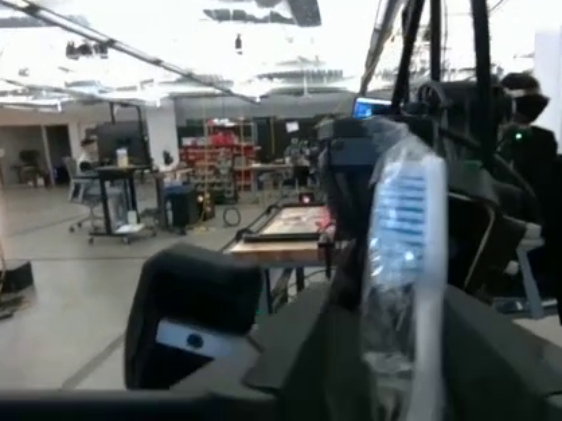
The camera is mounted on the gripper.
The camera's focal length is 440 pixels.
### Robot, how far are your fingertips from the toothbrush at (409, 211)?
About 1.1 in.

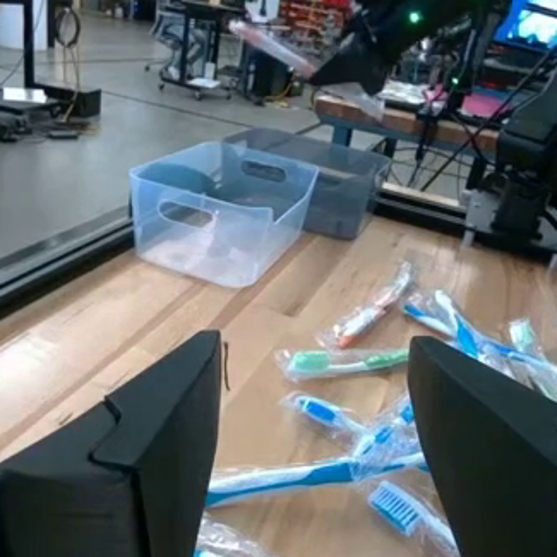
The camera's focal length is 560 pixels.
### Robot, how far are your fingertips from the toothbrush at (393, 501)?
About 8.6 in.

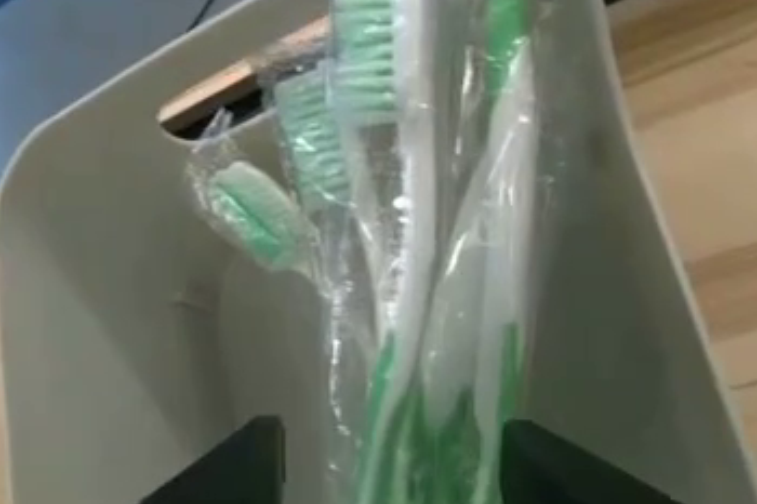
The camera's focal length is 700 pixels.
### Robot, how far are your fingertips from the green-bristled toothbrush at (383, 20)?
About 3.0 in.

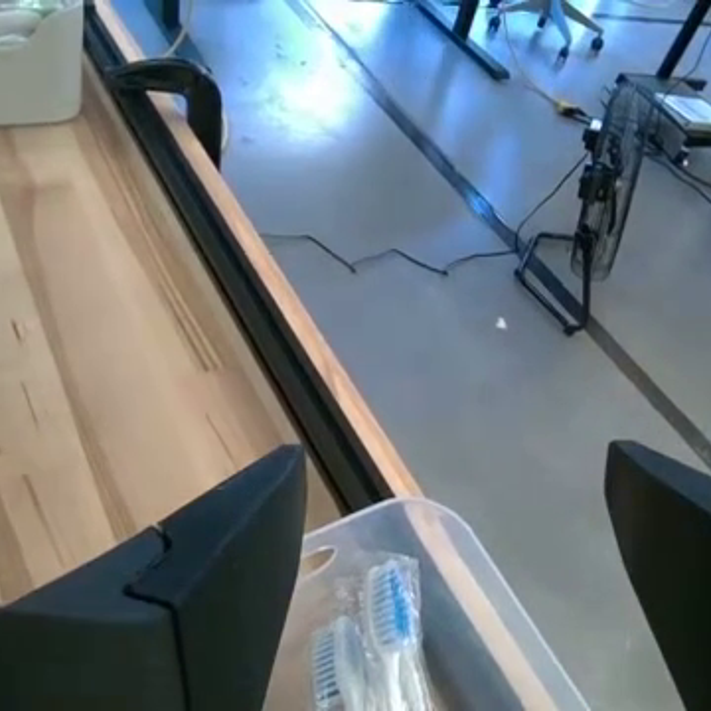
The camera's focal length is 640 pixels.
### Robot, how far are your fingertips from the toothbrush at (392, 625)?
About 5.2 in.

